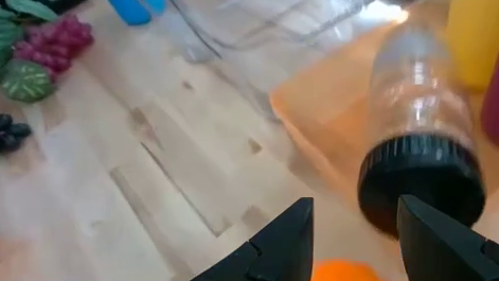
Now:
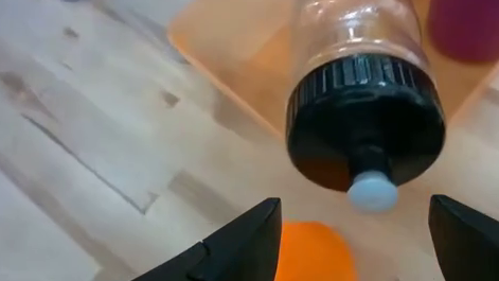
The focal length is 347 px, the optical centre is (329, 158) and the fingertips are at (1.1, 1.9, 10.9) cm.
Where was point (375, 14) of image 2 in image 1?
[437, 106]
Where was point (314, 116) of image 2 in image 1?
[382, 174]
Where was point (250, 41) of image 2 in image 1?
[328, 111]
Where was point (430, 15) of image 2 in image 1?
[484, 108]
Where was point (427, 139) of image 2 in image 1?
[469, 205]
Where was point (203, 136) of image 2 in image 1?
[277, 181]
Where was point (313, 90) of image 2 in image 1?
[385, 155]
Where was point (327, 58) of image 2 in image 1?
[398, 134]
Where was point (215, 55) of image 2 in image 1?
[302, 119]
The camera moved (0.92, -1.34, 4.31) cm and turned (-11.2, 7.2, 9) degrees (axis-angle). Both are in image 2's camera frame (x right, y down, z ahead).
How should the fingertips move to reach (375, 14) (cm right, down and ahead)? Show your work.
Same point in image 1: (437, 106)
Lens distortion: small
Without the rotation = (437, 106) rotated by (11.2, -7.2, -9) degrees = (380, 23)
Disparity in y = 23 − 14 = 9 px, too small to triangulate
Depth ≈ 15.1 cm
Right of the camera = (x − centre x) × depth ÷ focal length = (375 − 329) × 15.1 ÷ 347 = 2.0 cm
Down from the camera = (y − centre y) × depth ÷ focal length = (14 − 158) × 15.1 ÷ 347 = -6.3 cm
Offset = (right, down, depth) − fingertips = (2.0, -6.3, 15.1) − (1.1, 1.9, 10.9) = (0.9, -8.2, 4.2) cm
Between the fingers? no
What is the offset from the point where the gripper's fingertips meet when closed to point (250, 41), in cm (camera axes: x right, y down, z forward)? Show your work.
Same point in image 1: (328, 111)
Lens distortion: small
Without the rotation = (328, 111) rotated by (11.2, -7.2, -9) degrees = (270, 43)
Disparity in x = 270 − 250 = 20 px
Pixels from centre = 270 − 329 = -59 px
Depth = (focal length × move right − pixels from centre × move ahead) ÷ disparity = (347 × 0.92 − (-59) × 4.31) ÷ 20 = (319.24 − (-254.29)) ÷ 20 = 573.53 ÷ 20 = 28.7 cm
Right of the camera = (x − centre x) × depth ÷ focal length = (250 − 329) × 28.7 ÷ 347 = -6.5 cm
Down from the camera = (y − centre y) × depth ÷ focal length = (41 − 158) × 28.7 ÷ 347 = -9.7 cm
Offset = (right, down, depth) − fingertips = (-6.5, -9.7, 28.7) − (1.1, 1.9, 10.9) = (-7.6, -11.6, 17.8) cm
Between the fingers? no
